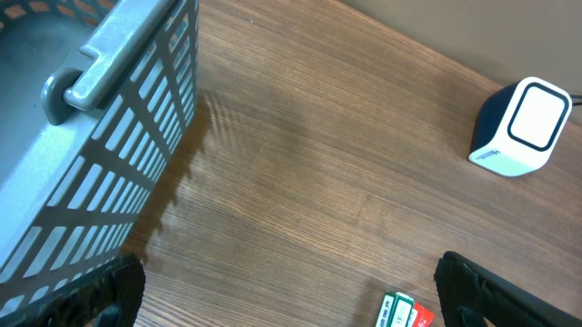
Query: Estimate the straight-line distance from the gripper tips to the grey slatted plastic basket at column 97, row 83. Answer in a sentence.
Result: From the end effector fingertips to the grey slatted plastic basket at column 97, row 83 it is 10.2 cm.
